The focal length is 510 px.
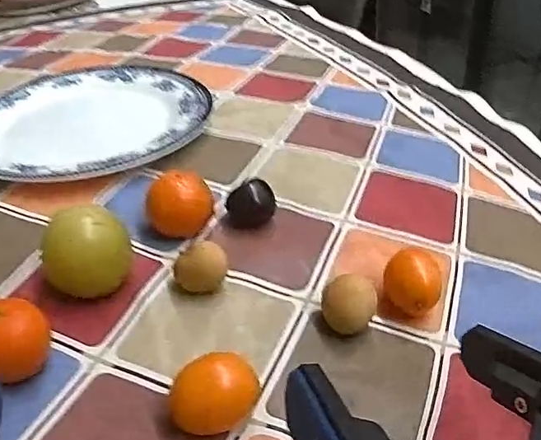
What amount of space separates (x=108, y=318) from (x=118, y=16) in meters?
0.619

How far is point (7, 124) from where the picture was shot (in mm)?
392

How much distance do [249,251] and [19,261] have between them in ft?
0.434

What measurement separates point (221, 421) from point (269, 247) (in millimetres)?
124

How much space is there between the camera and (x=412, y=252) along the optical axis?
0.829ft

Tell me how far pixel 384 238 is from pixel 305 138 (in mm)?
128

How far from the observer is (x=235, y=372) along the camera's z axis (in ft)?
0.620

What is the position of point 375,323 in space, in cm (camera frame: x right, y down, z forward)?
(5.4, 5.0, 24.8)

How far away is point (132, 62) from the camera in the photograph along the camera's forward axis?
536 mm

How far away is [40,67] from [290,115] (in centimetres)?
30.7

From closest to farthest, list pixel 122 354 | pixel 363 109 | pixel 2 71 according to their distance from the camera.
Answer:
pixel 122 354
pixel 363 109
pixel 2 71

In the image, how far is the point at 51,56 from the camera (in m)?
0.559

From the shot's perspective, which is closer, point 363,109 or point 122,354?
point 122,354

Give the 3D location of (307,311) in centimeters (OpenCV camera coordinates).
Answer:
(1.9, 4.5, 25.1)

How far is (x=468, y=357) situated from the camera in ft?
0.502

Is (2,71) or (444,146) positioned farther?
(2,71)

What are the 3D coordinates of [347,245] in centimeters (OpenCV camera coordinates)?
(4.5, 1.5, 29.5)

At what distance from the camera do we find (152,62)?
535 mm

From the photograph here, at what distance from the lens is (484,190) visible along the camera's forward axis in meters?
0.358

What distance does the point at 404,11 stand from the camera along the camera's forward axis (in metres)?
1.810

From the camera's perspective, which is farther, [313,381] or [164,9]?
[164,9]

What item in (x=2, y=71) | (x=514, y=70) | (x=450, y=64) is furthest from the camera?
(x=450, y=64)

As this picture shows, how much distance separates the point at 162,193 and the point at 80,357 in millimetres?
102
